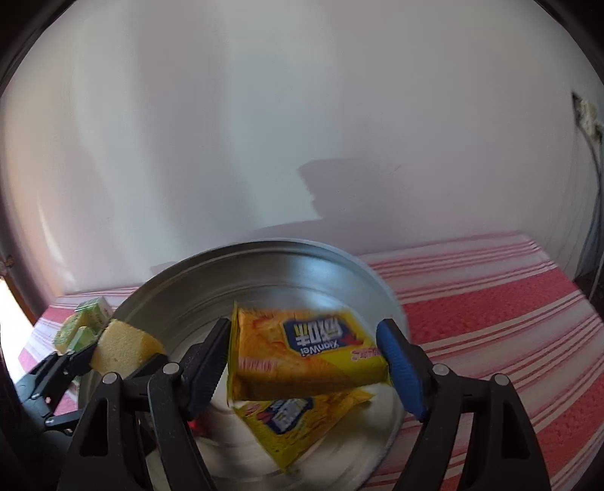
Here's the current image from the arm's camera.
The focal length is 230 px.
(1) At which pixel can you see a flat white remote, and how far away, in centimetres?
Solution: There isn't a flat white remote in this view.
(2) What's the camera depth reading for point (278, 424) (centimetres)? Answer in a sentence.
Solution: The range from the camera to point (278, 424) is 11.3 cm.
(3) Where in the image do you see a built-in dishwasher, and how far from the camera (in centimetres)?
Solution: I can't tell, because I don't see any built-in dishwasher.
